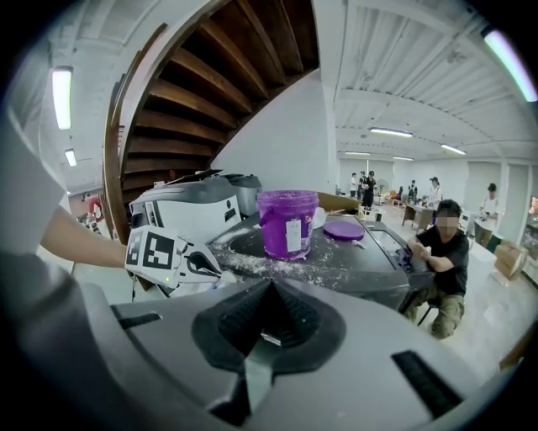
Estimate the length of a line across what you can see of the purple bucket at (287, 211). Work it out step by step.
Actual size ~ 13.2 cm
Edge pixels: (260, 224), (312, 224)
Size in pixels = 312 - 260 = 52 px
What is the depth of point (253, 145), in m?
1.565
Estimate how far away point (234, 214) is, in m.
0.846
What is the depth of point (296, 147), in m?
1.449
